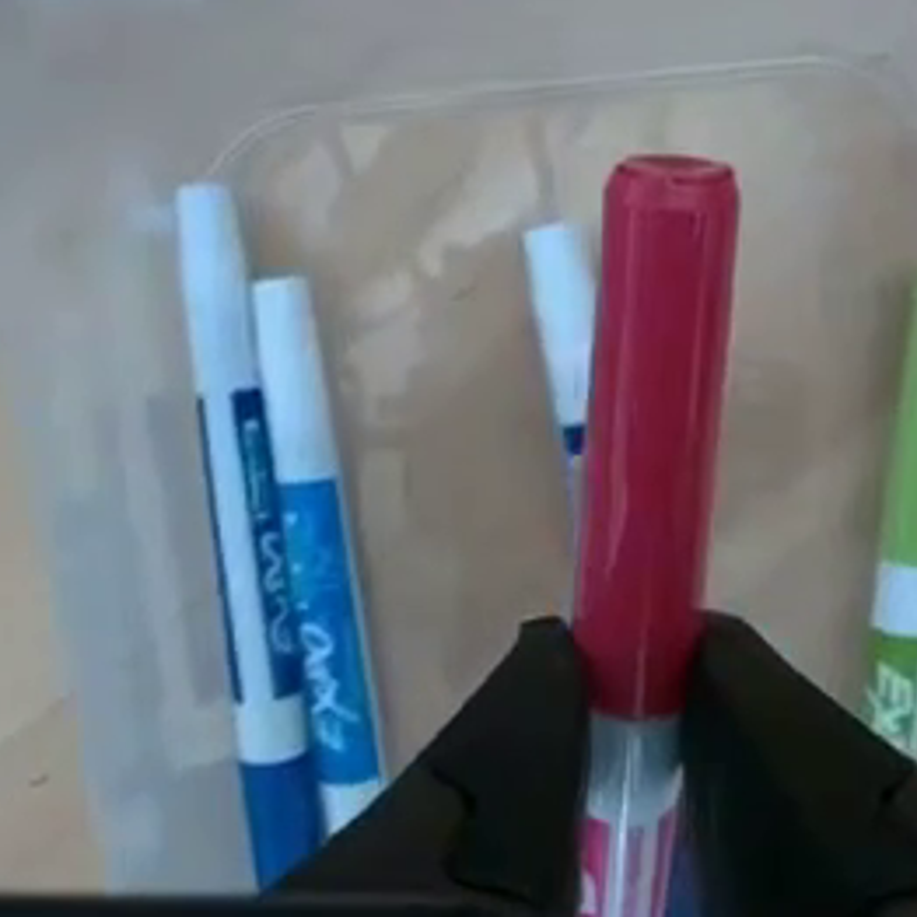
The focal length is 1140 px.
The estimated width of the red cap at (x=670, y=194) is 1.0 cm.
